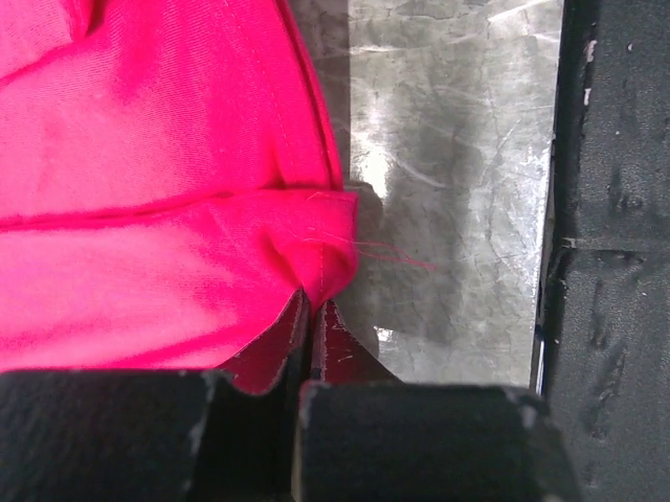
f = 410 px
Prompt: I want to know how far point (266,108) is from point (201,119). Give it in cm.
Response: Looks like 2.4 cm.

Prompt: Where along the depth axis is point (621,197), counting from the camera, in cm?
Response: I'd say 11.2 cm.

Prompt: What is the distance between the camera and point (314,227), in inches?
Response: Its depth is about 5.2 in.

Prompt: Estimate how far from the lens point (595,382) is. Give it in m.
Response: That's 0.130 m.

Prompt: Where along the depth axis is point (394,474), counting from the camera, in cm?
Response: It's 2.9 cm away.

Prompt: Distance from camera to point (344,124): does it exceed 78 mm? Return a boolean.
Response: true

